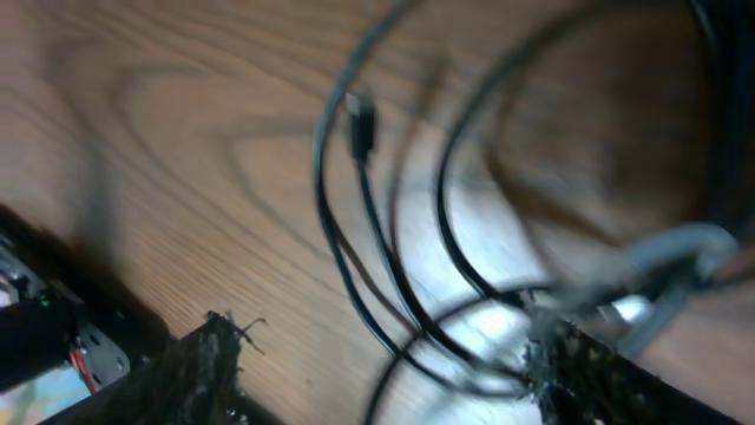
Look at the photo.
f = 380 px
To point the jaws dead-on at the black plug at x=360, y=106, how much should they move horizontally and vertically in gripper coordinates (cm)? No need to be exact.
left 1 cm / up 4 cm
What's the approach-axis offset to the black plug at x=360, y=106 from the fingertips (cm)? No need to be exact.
10 cm
